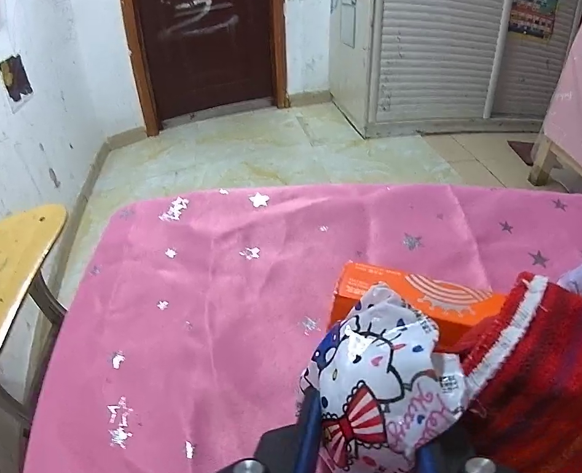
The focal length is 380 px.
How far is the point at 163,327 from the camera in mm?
167

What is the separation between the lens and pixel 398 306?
0.111 metres

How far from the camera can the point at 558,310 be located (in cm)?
9.7

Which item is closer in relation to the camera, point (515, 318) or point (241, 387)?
point (515, 318)

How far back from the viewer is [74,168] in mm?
1674

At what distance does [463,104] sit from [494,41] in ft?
1.376

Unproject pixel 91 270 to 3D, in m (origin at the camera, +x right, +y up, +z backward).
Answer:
(-0.121, -0.015, -0.204)

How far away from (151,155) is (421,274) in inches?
82.50

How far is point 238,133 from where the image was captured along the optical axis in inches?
82.23

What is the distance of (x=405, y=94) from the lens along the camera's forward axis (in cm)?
177.7

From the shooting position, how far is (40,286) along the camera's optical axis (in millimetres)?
762

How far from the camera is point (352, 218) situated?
21.2 cm

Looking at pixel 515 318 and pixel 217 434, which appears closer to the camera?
pixel 515 318

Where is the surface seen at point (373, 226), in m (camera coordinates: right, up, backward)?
(0.046, 0.006, -0.206)

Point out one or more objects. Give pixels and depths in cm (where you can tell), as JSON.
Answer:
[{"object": "orange box", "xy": [410, 298]}, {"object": "pink starred tablecloth", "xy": [214, 317], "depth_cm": 16.8}]

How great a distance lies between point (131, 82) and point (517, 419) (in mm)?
2408

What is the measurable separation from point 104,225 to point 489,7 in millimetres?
2102

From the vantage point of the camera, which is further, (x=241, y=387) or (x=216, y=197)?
(x=216, y=197)
